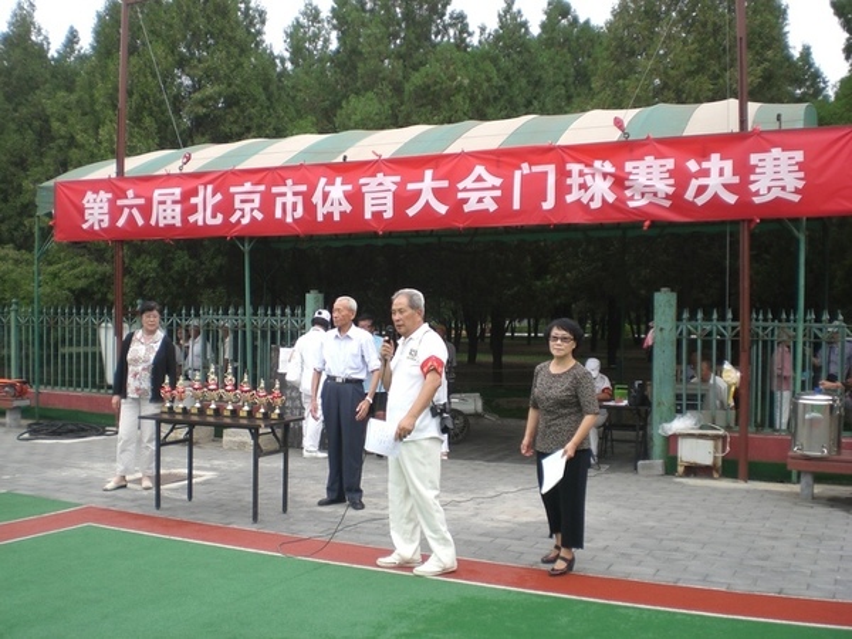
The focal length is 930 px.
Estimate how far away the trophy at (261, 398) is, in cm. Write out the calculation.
Edge pixels: (262, 378), (261, 418)
Real size: about 31.5 cm
Apparent size = sqrt((262 - 261)^2 + (418 - 378)^2) = 40 px
Distance from the camera = focal length * real size / apparent size = 930 * 31.5 / 40 = 732.4 cm
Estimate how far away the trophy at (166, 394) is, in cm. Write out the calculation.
Edge pixels: (167, 377), (167, 412)
Real size: about 28.1 cm
Apparent size = 412 - 377 = 35 px
Distance from the camera = focal length * real size / apparent size = 930 * 28.1 / 35 = 746.7 cm
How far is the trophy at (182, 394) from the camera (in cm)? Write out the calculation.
Edge pixels: (182, 376), (182, 413)
Real size: about 30.2 cm
Apparent size = 413 - 376 = 37 px
Distance from the camera = focal length * real size / apparent size = 930 * 30.2 / 37 = 759.1 cm
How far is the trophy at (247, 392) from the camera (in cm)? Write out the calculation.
Edge pixels: (246, 372), (246, 417)
Real size: about 35.3 cm
Apparent size = 417 - 372 = 45 px
Distance from the camera = focal length * real size / apparent size = 930 * 35.3 / 45 = 729.5 cm
